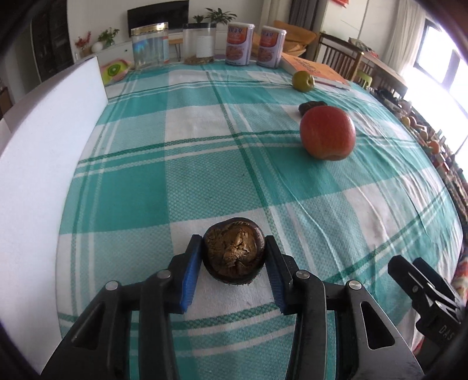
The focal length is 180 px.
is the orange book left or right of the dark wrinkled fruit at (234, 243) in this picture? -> right
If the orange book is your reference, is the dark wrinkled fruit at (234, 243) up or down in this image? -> down
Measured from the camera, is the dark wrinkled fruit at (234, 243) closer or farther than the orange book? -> closer
